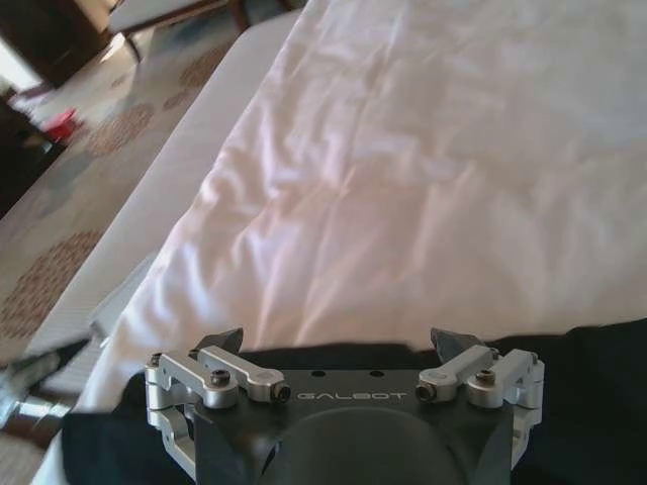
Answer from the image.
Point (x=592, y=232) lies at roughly 352 mm from the camera.
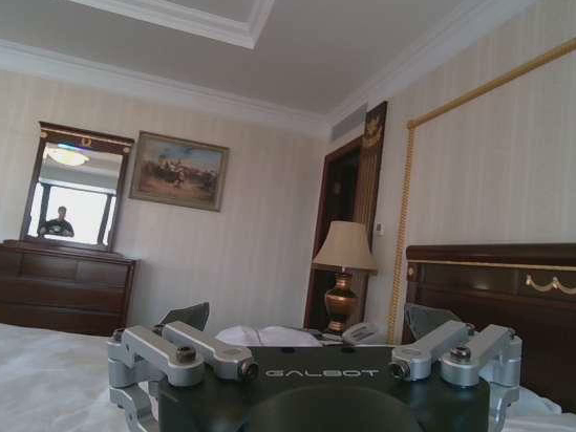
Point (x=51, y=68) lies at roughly 3465 mm from the camera.
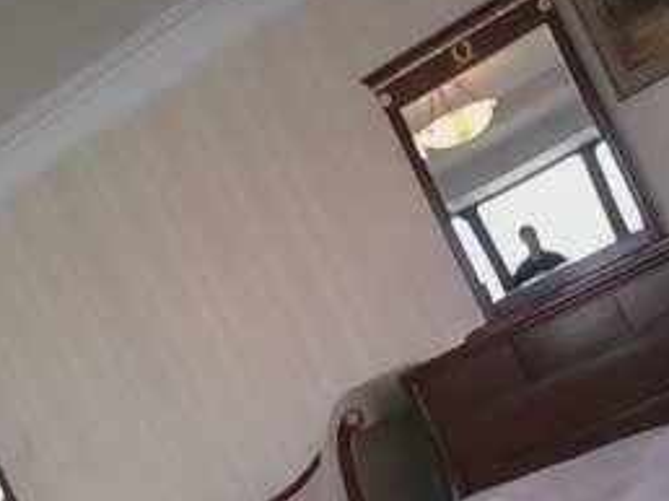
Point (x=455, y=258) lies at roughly 3691 mm from the camera.
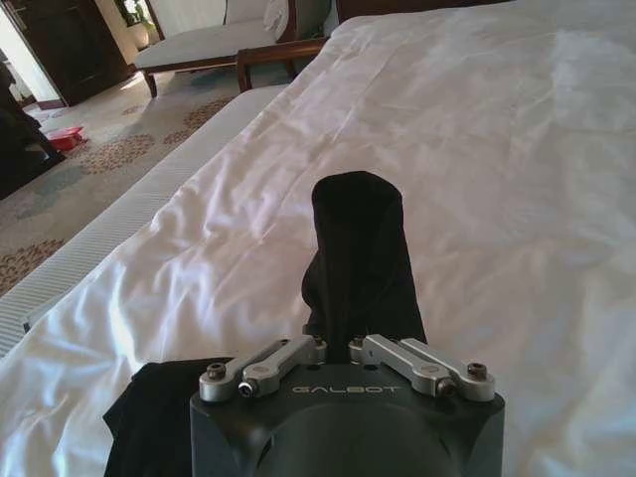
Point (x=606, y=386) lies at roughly 327 mm from the camera.
